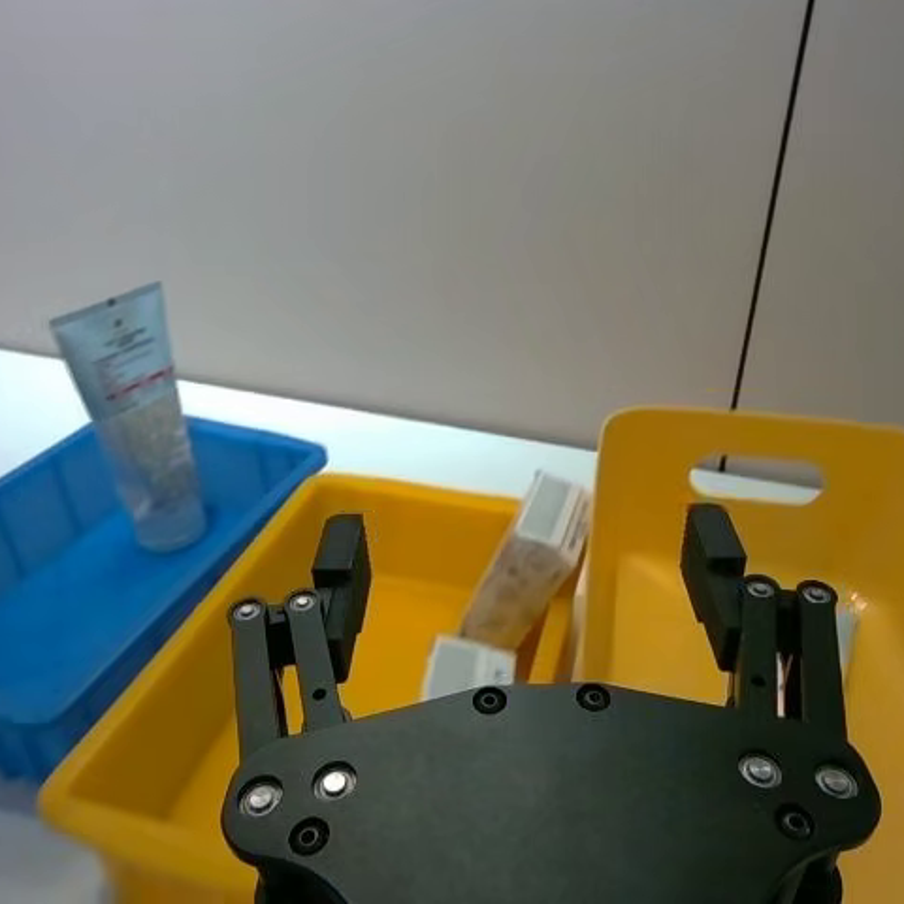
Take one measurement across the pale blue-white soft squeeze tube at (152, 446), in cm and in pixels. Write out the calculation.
Physical size ≈ 15.6 cm
Edge pixels: (104, 302), (185, 545)
Size in the image = sqrt((185 - 104)^2 + (545 - 302)^2) = 256 px
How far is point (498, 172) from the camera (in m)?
0.500
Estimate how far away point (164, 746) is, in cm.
32.4
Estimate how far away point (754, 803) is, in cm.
10.2
